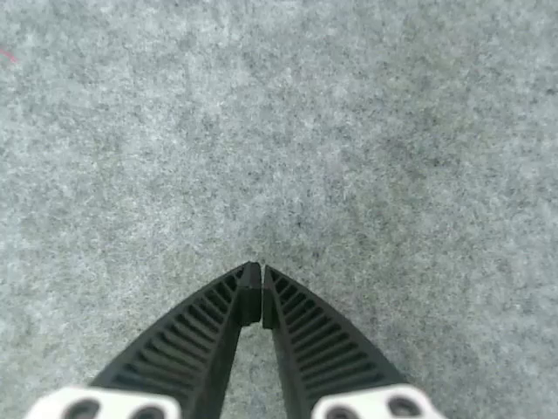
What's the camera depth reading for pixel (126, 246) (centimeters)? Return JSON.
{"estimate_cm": 14.0}

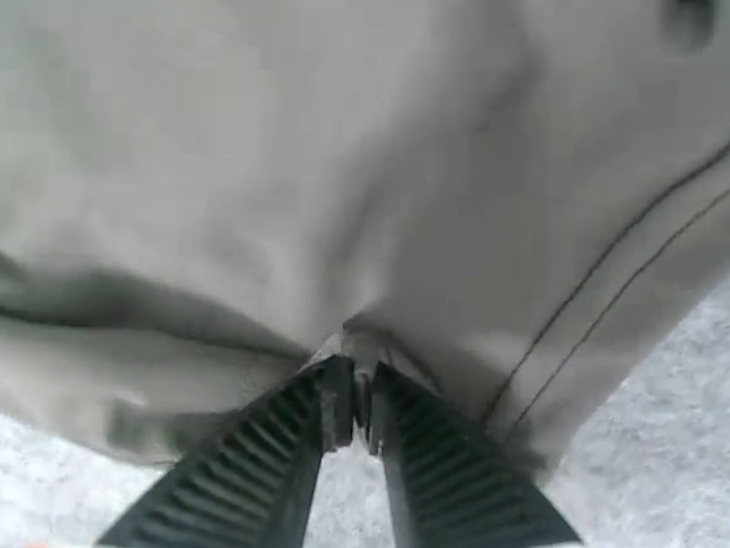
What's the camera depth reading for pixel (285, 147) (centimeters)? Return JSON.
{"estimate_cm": 11.3}

